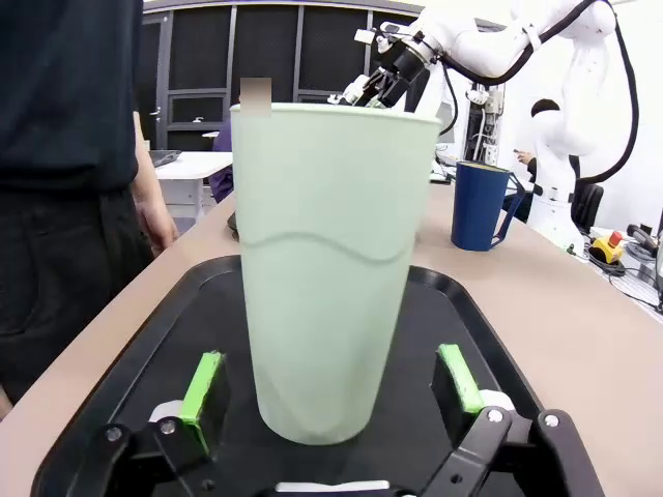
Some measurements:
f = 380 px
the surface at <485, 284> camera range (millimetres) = 396
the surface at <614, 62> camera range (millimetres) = 2310
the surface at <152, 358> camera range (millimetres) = 230
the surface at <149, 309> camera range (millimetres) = 297
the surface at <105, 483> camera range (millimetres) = 67
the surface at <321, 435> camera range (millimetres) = 176
